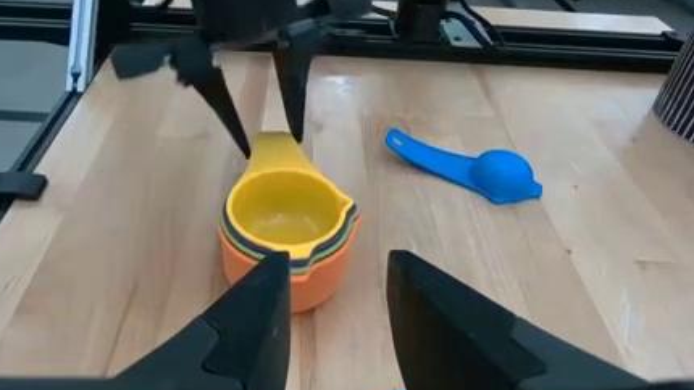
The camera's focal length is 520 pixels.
Looking at this photo, what's the depth of the point at x=184, y=136?
18.0 inches
Now determine: the point at x=213, y=208 or the point at x=357, y=316, which is farther from the camera?
The point at x=213, y=208
If you measured from the camera, would the point at x=262, y=360 or the point at x=91, y=139 be closer?
The point at x=262, y=360
Distance between the point at x=357, y=316 and the point at x=334, y=195 please
3.1 inches
I'd like the distance from the camera to the point at x=334, y=195.
12.9 inches
I'm checking: the point at x=570, y=41 further than 20 inches from the camera? Reply YES or NO.
YES
Estimate the distance that separates the point at x=262, y=360 and the point at x=570, y=41.
27.2 inches
Taking depth into account, what's the distance between the point at x=91, y=139 and the point at x=213, y=208?
5.8 inches
